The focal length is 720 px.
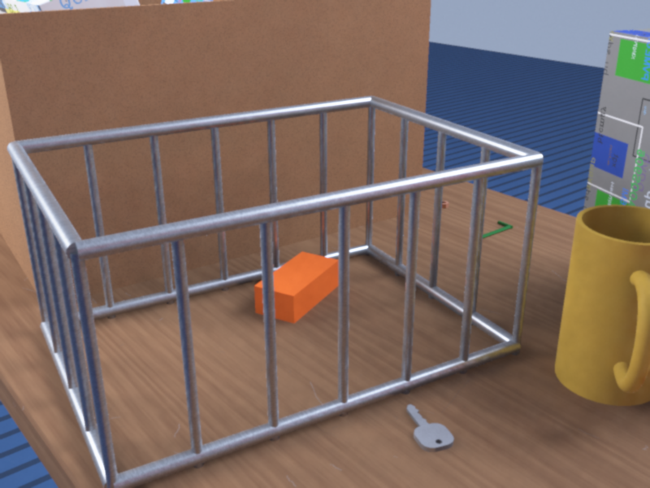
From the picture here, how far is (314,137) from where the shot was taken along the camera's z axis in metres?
0.65

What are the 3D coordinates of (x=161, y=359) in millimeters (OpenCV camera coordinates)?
(-113, 80, 498)

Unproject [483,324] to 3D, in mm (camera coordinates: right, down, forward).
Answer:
(114, 58, 523)

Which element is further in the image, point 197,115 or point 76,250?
point 197,115

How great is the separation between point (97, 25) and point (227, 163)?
153mm

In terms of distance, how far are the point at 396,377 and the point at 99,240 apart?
23.0cm

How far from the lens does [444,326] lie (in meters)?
0.54

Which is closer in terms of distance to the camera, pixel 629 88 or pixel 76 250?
pixel 76 250

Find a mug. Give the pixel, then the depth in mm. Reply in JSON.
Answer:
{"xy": [608, 307], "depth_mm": 427}

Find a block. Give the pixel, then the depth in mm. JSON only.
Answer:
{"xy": [300, 285], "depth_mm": 548}

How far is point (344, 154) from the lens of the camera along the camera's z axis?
0.68 m

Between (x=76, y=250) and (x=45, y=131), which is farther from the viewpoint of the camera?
(x=45, y=131)

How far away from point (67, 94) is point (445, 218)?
0.39m

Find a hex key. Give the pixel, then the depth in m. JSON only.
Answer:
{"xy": [499, 230], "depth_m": 0.700}

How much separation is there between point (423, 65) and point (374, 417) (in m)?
0.38

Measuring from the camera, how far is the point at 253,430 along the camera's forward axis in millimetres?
411

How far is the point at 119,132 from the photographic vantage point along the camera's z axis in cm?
50.2

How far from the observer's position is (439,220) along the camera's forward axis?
551 mm

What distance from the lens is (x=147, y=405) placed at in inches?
17.73

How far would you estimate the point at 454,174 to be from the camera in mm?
414
